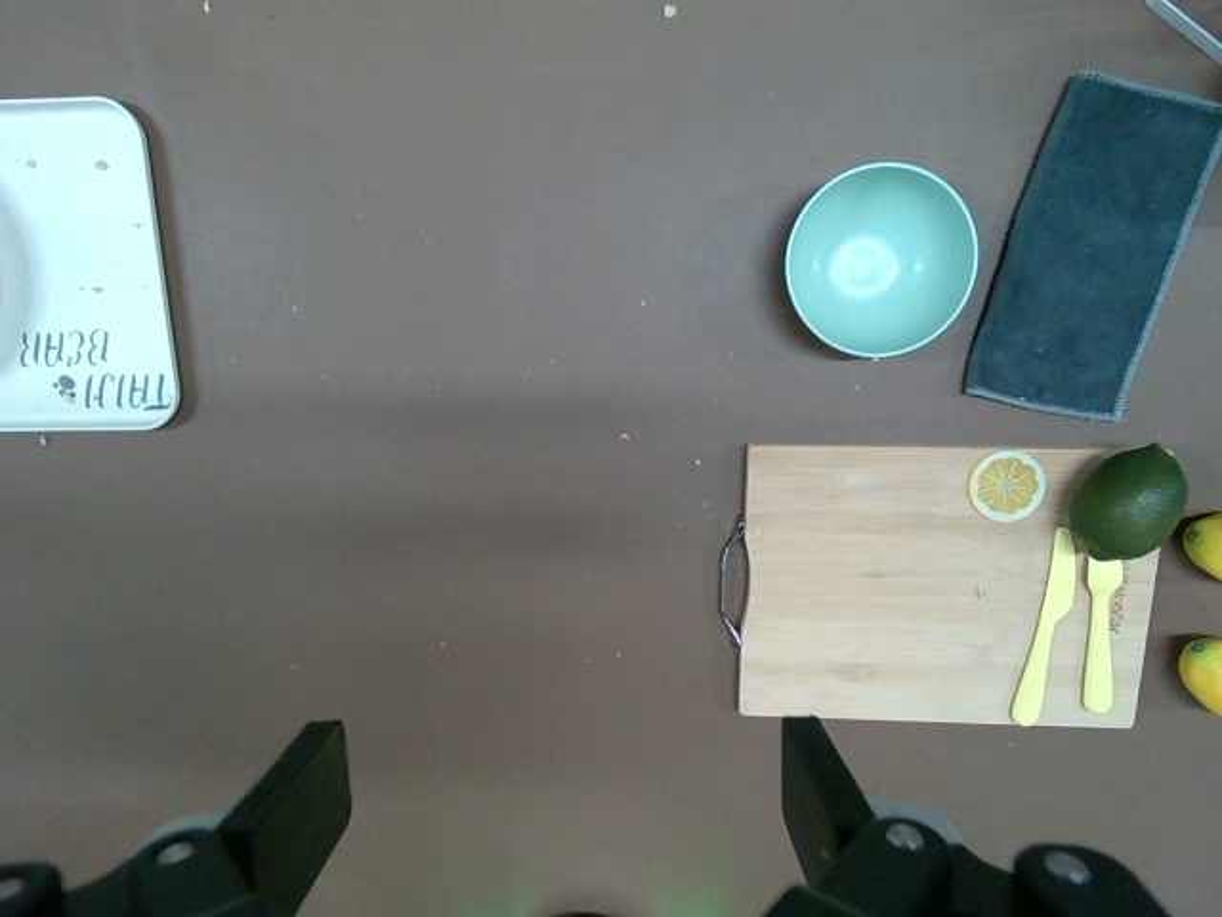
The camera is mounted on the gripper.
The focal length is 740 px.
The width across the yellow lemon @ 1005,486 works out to 59 mm.
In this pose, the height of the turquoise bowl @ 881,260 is 43 mm.
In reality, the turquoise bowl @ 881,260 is 134 mm wide.
